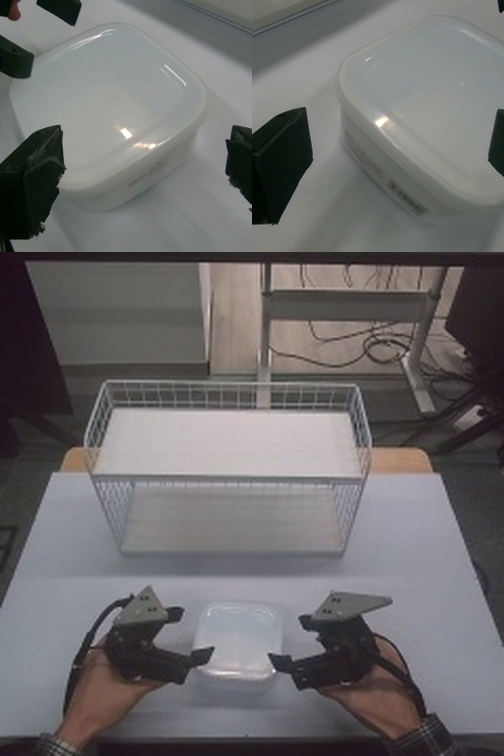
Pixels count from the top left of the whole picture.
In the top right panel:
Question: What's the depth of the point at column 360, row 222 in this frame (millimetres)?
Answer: That's 143mm.

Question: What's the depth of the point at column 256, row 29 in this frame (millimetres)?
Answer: That's 215mm.

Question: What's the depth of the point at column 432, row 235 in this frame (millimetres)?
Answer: That's 145mm.

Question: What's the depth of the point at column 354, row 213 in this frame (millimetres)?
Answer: That's 146mm.

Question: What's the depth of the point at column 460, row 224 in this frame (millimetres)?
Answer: That's 152mm.

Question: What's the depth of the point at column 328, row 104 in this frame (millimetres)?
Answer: That's 191mm.

